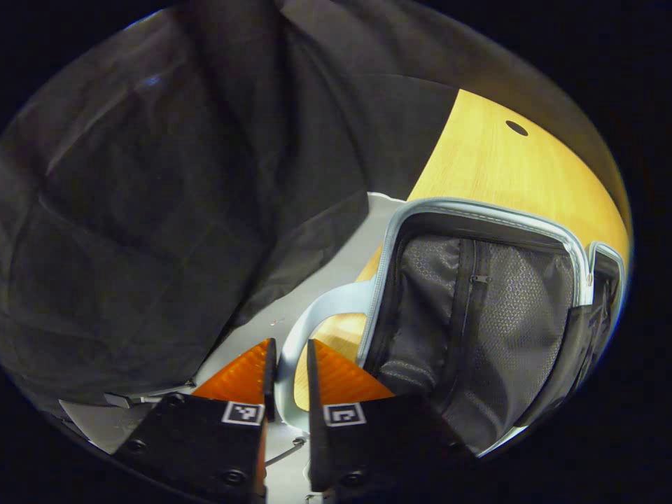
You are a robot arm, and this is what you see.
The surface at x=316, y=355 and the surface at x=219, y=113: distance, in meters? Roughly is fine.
0.45 m

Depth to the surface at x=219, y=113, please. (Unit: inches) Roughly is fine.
12 in

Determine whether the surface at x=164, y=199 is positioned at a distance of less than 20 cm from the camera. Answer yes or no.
no

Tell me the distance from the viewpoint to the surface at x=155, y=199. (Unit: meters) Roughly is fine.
0.29 m

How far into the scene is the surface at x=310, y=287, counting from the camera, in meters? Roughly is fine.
0.98 m

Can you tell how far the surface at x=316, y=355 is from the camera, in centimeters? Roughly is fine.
11 cm

